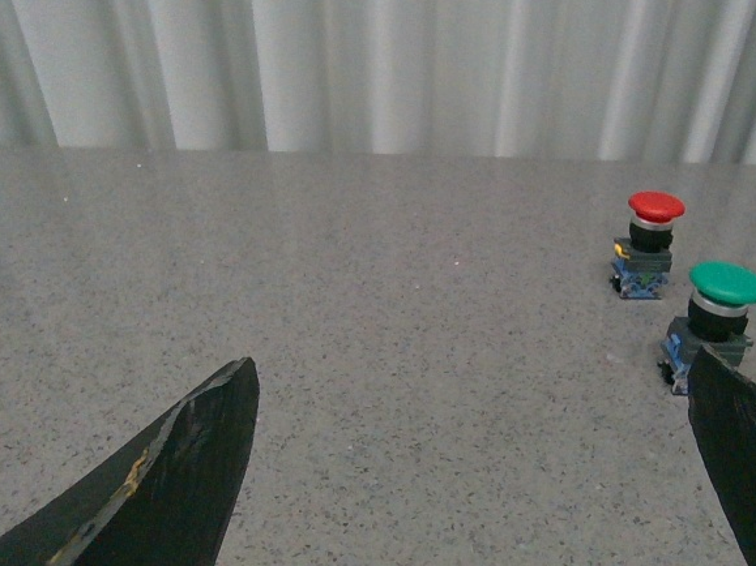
Laterally, the red button at pixel (x=653, y=206) lies away from the gripper tips by 15.8cm to the right.
The lateral shift required before the jaws line up with the green button at pixel (x=727, y=284) is 15.8cm to the right.
The axial distance from the jaws to the red button at pixel (x=653, y=206) is 25.5cm.
